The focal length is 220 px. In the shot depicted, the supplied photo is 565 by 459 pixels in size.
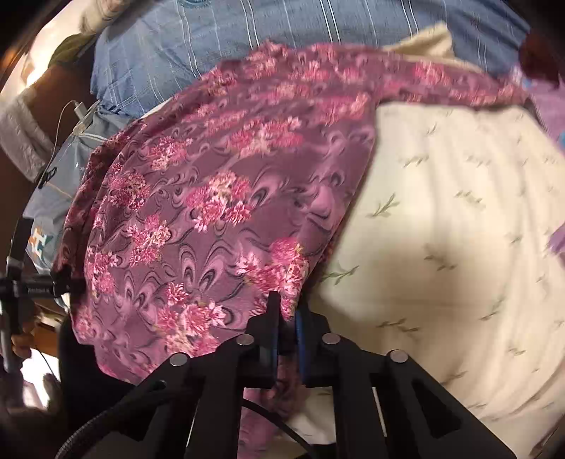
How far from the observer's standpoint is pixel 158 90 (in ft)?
1.385

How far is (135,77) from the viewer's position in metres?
0.392

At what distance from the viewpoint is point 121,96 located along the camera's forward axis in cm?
43.1

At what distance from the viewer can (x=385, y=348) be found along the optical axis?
0.138 metres

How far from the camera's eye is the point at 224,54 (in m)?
0.341

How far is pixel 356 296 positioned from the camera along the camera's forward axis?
0.538 ft

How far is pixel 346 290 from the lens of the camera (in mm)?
169

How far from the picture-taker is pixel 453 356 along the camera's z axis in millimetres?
115
